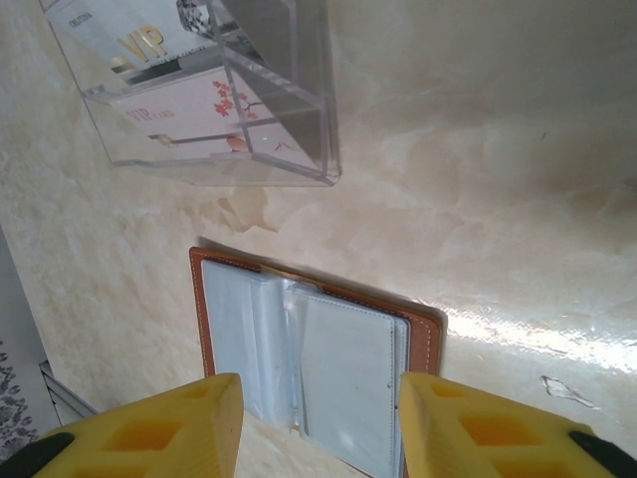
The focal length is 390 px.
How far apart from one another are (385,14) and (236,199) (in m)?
0.117

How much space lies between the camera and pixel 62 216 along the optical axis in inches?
15.12

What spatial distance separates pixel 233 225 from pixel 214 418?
0.158 meters

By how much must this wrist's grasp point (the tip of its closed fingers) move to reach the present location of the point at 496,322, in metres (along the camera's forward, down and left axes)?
(0.050, -0.006, -0.064)

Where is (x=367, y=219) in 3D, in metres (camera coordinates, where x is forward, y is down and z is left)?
(0.165, -0.010, -0.021)

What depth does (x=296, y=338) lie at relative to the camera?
0.652 ft

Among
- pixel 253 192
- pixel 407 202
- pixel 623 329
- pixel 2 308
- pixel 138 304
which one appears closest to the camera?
pixel 623 329

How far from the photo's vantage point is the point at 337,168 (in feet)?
0.544

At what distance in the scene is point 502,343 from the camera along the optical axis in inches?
5.67

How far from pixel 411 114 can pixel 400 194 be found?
3.0 centimetres

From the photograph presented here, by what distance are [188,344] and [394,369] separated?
7.24 inches

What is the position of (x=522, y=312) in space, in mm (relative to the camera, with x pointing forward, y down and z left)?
(136, 24, -71)

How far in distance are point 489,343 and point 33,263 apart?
0.555 meters

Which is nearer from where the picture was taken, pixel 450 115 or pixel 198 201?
pixel 450 115

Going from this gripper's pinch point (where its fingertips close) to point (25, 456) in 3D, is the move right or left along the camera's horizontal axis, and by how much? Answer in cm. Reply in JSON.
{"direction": "left", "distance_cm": 4.4}

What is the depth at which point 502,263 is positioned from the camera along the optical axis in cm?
13.6

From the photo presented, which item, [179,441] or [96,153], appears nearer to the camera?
[179,441]

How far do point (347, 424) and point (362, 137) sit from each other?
0.457 ft

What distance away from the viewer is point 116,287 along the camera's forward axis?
34.9cm

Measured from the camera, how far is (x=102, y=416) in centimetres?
6.9

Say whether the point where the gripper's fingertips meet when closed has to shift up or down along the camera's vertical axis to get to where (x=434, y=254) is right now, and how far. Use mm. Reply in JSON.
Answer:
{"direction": "up", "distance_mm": 31}

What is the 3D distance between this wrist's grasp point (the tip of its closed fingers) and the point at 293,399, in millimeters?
138

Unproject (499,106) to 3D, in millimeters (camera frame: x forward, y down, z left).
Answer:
(122, -43, -57)

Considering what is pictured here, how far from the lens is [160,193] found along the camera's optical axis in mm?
258

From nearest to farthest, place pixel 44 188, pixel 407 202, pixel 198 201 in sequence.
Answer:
pixel 407 202 < pixel 198 201 < pixel 44 188

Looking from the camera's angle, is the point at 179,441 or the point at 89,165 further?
the point at 89,165

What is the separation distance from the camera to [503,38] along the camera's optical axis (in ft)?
0.380
